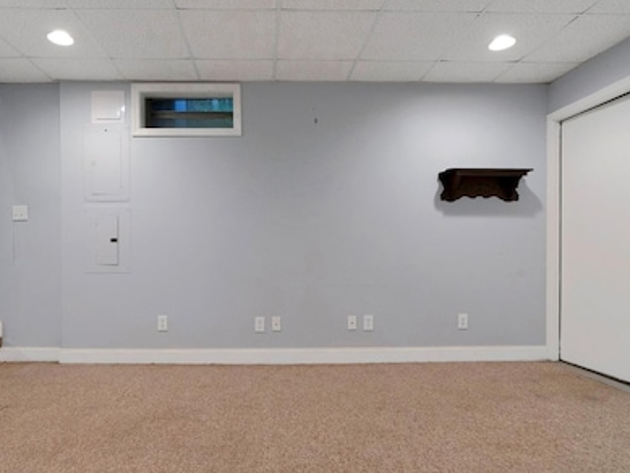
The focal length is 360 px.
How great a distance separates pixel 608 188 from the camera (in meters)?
3.13

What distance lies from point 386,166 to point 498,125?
106 centimetres

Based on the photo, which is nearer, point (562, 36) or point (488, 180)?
point (562, 36)

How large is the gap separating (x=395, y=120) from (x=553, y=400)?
93.4 inches

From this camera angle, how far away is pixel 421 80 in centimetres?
336

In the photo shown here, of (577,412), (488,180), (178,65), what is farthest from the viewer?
(488,180)

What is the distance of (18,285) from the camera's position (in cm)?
286

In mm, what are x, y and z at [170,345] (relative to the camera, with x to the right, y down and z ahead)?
(-1282, 951, 2942)

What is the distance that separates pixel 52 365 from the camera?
2.74 m

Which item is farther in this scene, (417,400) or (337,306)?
(337,306)

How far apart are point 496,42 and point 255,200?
6.91ft

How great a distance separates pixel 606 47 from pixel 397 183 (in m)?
1.69

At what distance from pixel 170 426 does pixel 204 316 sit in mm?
1255

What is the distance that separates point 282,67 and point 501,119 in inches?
78.9

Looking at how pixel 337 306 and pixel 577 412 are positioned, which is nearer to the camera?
pixel 577 412

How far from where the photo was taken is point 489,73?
330cm

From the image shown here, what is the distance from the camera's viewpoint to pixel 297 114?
3225 mm

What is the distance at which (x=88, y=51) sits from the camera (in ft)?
8.13

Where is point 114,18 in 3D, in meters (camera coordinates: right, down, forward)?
(-1.28, -1.36, 2.14)

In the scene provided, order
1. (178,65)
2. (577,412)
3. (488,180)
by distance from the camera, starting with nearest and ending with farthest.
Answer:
(577,412)
(178,65)
(488,180)

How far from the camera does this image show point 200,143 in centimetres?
308

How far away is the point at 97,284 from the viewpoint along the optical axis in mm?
2896

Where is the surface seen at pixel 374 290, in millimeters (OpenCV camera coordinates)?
(473, 483, 3263)
